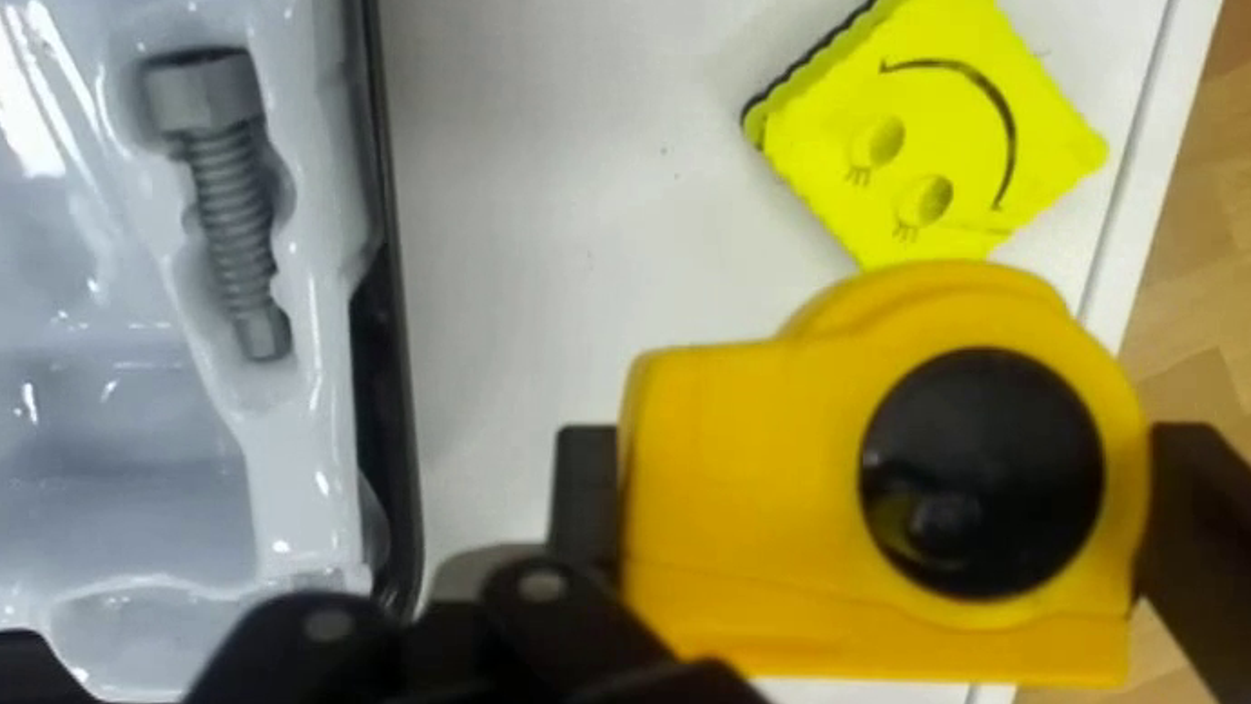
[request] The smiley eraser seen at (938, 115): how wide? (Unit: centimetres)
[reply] Looks like 5.0 centimetres.
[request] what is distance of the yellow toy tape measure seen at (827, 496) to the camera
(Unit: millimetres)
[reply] About 158 millimetres from the camera.
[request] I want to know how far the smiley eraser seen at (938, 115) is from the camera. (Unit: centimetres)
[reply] Its depth is about 25.0 centimetres.
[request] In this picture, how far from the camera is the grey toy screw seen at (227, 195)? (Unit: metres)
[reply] Its depth is about 0.220 metres.
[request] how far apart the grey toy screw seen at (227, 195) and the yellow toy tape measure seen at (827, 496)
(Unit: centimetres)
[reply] ~11.8 centimetres
